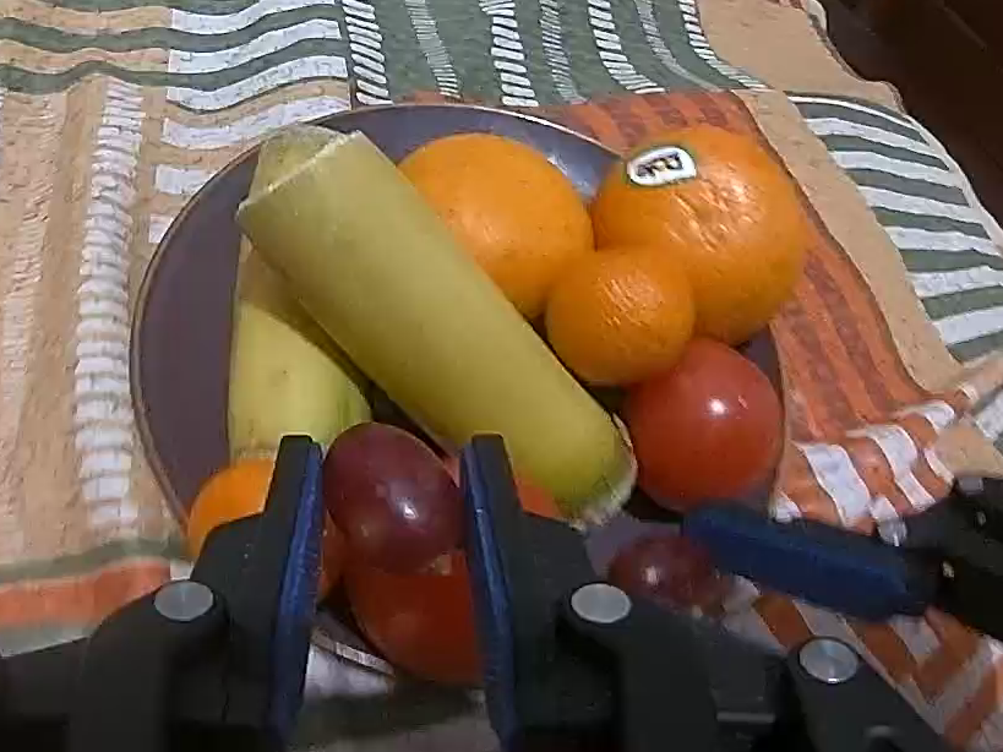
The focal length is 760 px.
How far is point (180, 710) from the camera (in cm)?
6.5
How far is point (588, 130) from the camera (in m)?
0.301
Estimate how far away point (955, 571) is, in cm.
11.5
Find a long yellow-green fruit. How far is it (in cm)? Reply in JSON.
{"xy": [434, 325], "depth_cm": 16.4}
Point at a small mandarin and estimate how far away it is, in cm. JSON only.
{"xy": [620, 315], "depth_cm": 17.4}
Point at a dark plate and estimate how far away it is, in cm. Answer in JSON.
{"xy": [170, 325], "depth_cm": 20.0}
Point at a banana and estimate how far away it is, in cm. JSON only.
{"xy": [281, 380], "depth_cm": 17.3}
